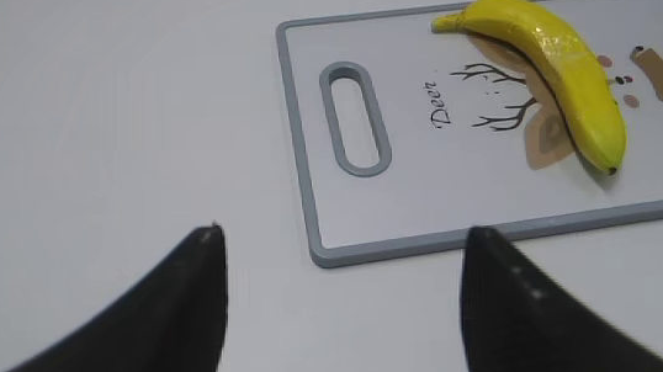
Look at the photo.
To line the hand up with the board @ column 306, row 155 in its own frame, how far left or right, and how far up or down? Left: 2.2 centimetres; down: 10.3 centimetres
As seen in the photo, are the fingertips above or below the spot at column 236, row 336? Above
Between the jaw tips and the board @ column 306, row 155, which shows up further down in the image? The jaw tips
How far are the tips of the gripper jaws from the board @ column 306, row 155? Roughly 30.2 centimetres
